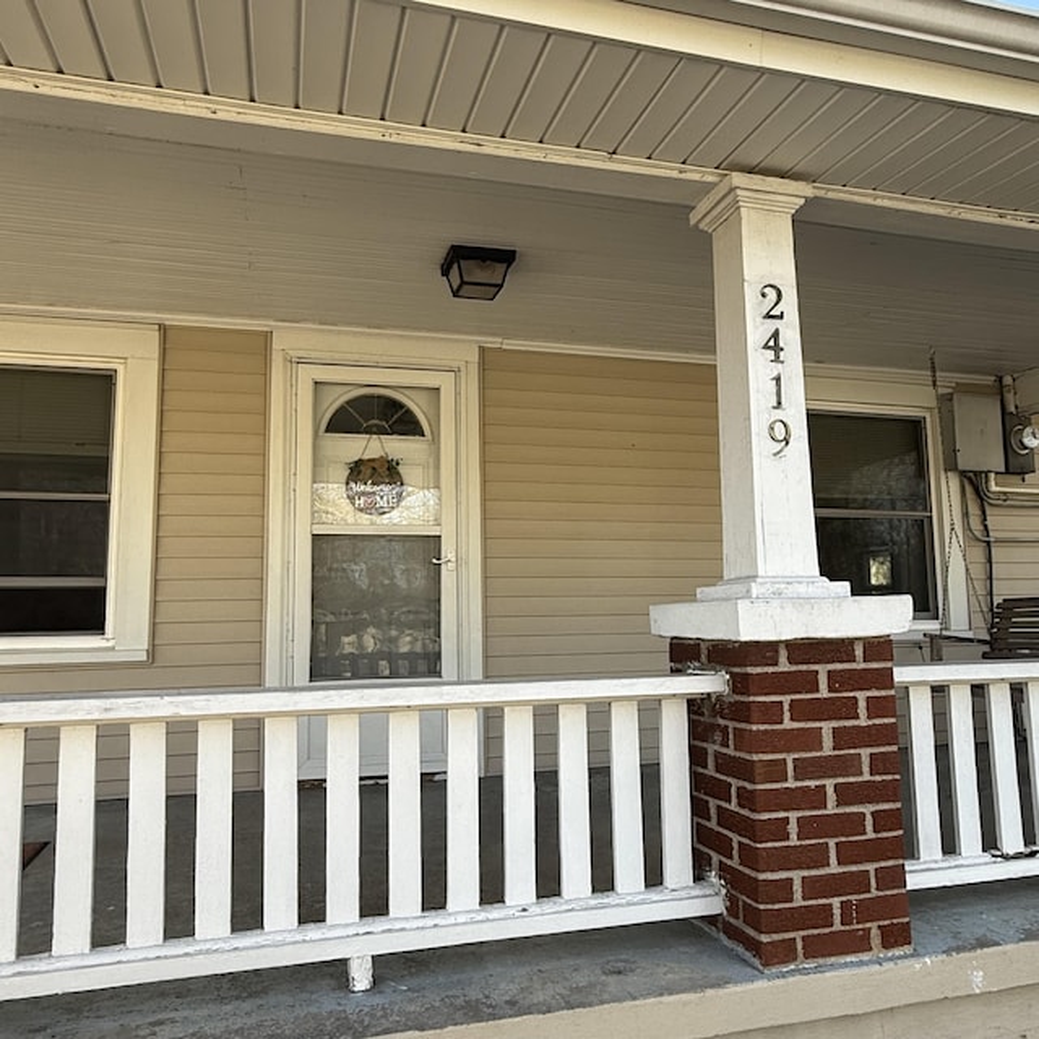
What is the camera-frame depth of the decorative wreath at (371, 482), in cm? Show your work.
Edge pixels: (378, 456), (378, 516)
Actual size across the line of sight ≈ 29.0 cm
Apparent size = 516 − 456 = 60 px
Focal length ≈ 850 px
Distance = focal length × actual size / apparent size = 850 × 29.0 / 60 = 410.8 cm
